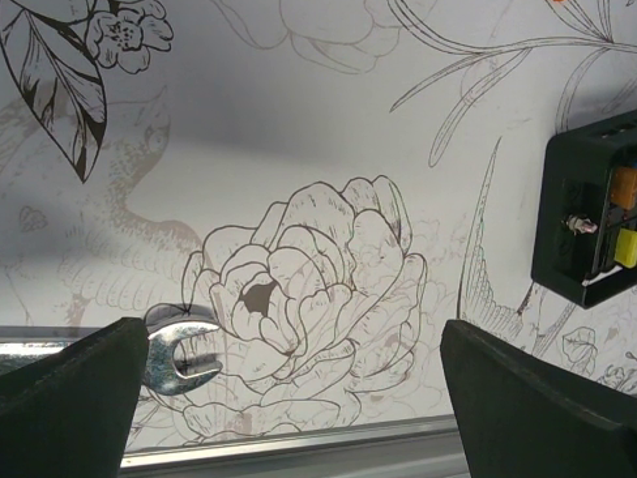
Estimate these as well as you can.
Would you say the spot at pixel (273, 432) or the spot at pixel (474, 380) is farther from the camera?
spot at pixel (273, 432)

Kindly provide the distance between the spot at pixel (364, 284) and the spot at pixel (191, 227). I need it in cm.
8.6

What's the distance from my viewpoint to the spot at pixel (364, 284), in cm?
23.0

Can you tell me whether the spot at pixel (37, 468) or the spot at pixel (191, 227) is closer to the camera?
spot at pixel (37, 468)

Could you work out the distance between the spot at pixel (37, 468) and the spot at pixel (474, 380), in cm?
9.5

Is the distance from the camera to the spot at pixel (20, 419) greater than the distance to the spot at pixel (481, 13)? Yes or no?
no

